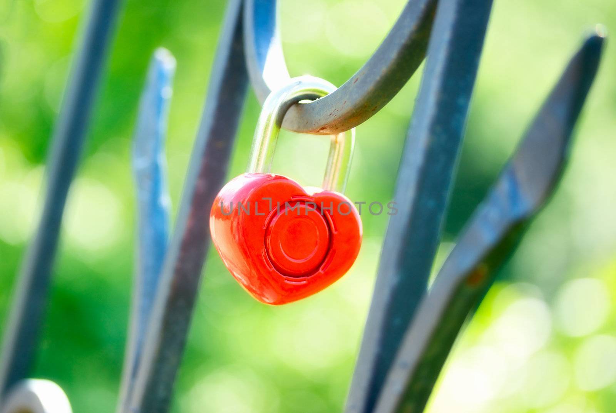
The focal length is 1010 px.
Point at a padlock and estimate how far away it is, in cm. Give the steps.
Pixel: (287, 213)
Edge pixels: (278, 303), (302, 76)
Size in the image = √((302 - 278)² + (303 - 76)²) = 228 px
Physical size ≈ 7.3 cm
Distance = focal length · physical size / size in the image = 1010 · 7.3 / 228 = 32.3 cm
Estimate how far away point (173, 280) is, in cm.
39.3
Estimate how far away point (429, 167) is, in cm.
29.5
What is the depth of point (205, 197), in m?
0.40
